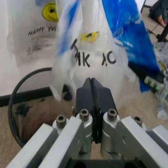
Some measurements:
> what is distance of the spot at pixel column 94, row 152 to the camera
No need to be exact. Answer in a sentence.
The spot at pixel column 94, row 152 is at a depth of 51 cm.
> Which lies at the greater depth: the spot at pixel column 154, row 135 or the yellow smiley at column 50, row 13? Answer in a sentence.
Given the spot at pixel column 154, row 135 and the yellow smiley at column 50, row 13, the farther one from the lens is the yellow smiley at column 50, row 13.
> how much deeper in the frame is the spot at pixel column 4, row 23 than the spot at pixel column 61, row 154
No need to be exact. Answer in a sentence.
Behind the spot at pixel column 61, row 154, at a greater camera distance, sits the spot at pixel column 4, row 23, by 33 cm.
